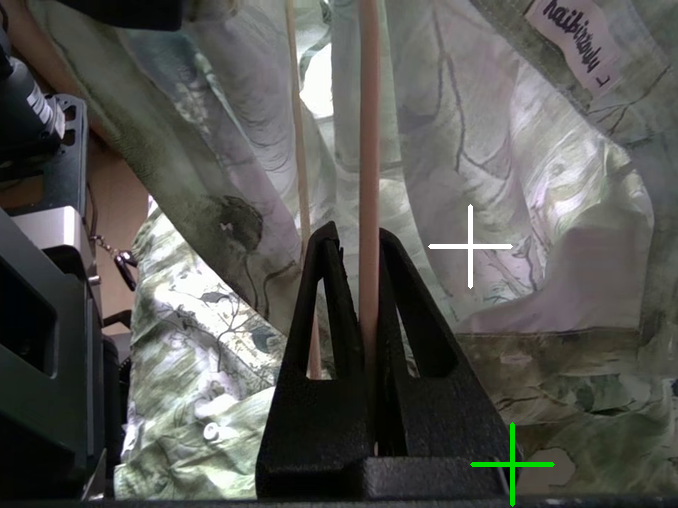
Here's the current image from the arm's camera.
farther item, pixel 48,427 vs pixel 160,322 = pixel 160,322
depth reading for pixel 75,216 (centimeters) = 47.4
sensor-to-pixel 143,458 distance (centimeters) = 34.6
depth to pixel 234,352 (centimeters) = 35.4
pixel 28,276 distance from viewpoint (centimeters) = 34.3
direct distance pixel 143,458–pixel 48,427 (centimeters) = 7.4
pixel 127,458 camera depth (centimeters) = 37.1
